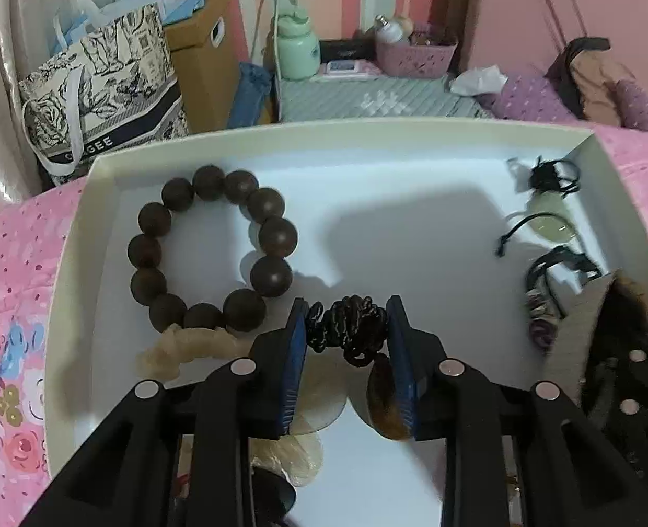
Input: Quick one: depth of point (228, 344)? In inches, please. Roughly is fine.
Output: 4 inches
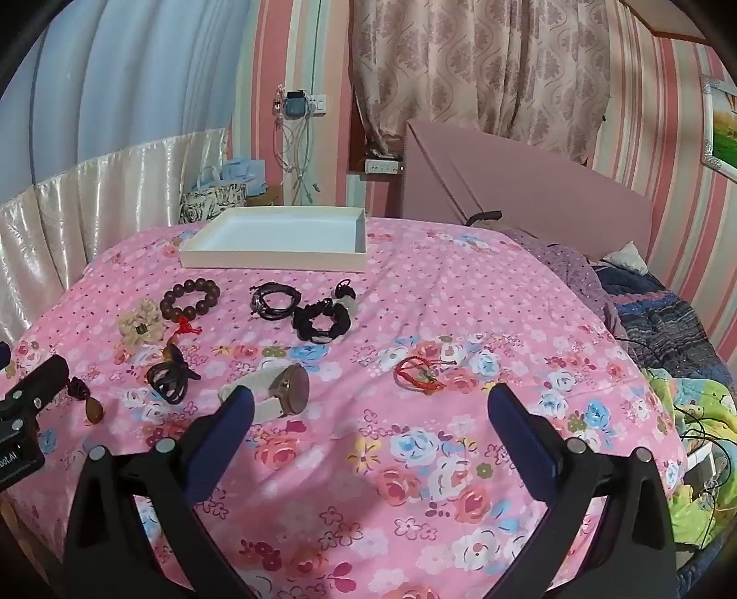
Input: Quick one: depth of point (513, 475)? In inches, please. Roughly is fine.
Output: 7 inches
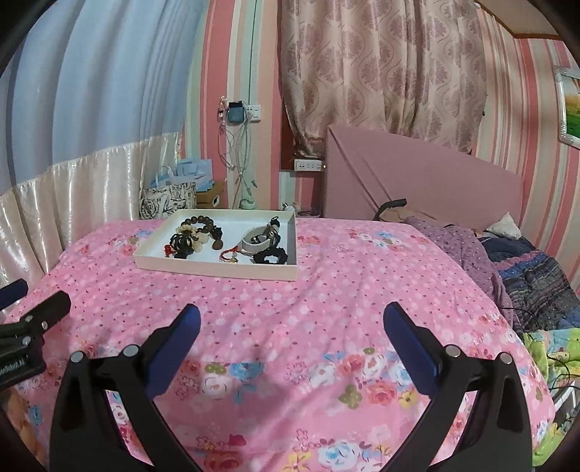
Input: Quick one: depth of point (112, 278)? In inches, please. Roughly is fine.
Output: 13 inches
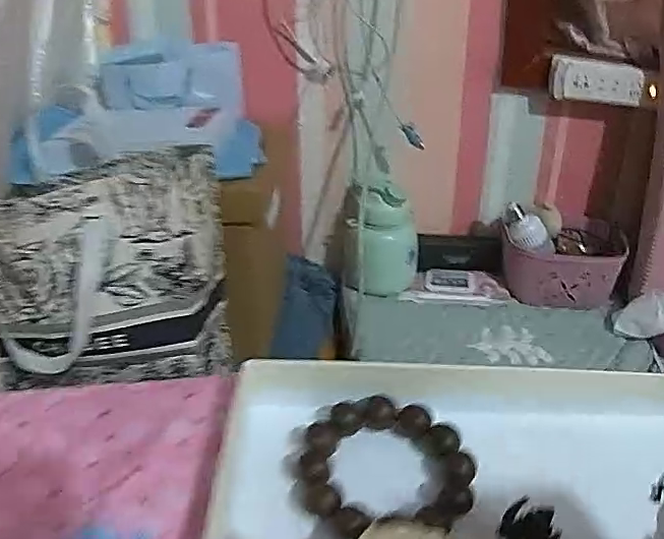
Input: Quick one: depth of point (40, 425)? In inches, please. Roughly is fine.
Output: 13 inches
